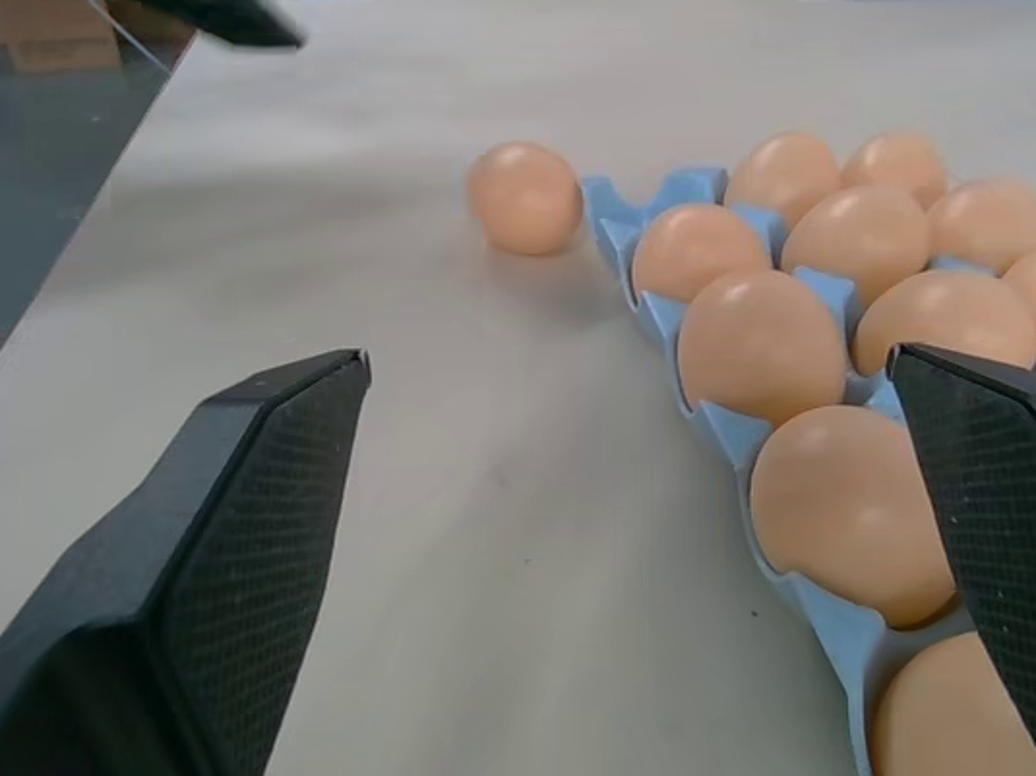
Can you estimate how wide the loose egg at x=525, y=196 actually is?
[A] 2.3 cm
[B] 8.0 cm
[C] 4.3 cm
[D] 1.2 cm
[C]

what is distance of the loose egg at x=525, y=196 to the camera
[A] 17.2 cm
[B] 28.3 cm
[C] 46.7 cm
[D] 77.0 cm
[B]

